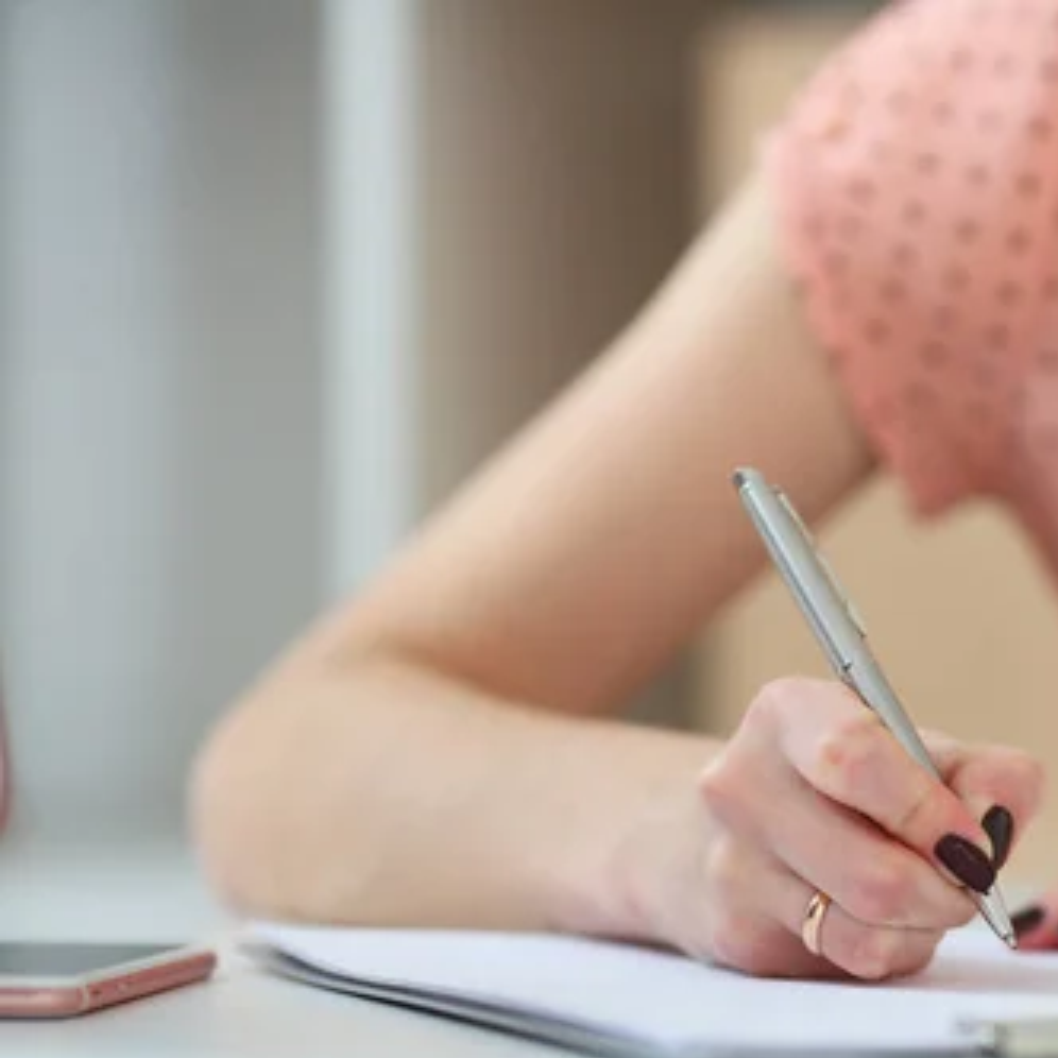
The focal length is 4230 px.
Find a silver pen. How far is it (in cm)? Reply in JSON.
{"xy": [846, 635], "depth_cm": 106.2}
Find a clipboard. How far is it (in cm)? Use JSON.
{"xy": [919, 1018], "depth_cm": 99.6}
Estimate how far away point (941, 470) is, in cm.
154.8
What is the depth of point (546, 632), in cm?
145.3
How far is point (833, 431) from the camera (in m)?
1.522
